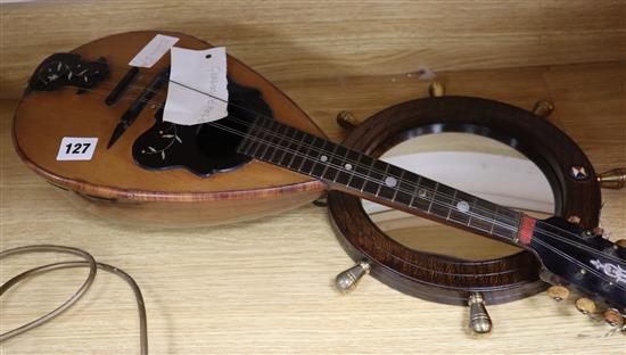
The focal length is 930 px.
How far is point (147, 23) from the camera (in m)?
0.889
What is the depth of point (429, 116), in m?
0.824
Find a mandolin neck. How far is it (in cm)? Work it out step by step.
Position in the image: (377, 179)
Edges: (247, 133), (518, 229)
Size in the image = sqrt((518 - 247)^2 + (229 - 133)^2) = 288 px
Physical size: about 22.9 cm
Depth = focal length * physical size / size in the image = 930 * 22.9 / 288 = 73.9 cm
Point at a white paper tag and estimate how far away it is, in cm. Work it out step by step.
Position in the image: (197, 87)
Edges: (188, 124), (205, 49)
Size in the image = sqrt((205 - 188)^2 + (124 - 49)^2) = 77 px
Physical size: about 6.7 cm
Depth = focal length * physical size / size in the image = 930 * 6.7 / 77 = 80.9 cm
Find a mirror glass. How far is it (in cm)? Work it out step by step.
Position in the image: (471, 178)
Edges: (364, 207), (544, 178)
Size in the image = sqrt((544 - 364)^2 + (207 - 178)^2) = 182 px
Physical size: about 15.8 cm
Depth = focal length * physical size / size in the image = 930 * 15.8 / 182 = 80.7 cm
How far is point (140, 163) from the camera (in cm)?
76.4
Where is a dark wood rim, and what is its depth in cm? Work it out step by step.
Position in the image: (444, 267)
Edges: (344, 247), (578, 149)
Size in the image = sqrt((578 - 344)^2 + (247 - 149)^2) = 254 px
Physical size: about 21.0 cm
Depth = focal length * physical size / size in the image = 930 * 21.0 / 254 = 76.9 cm
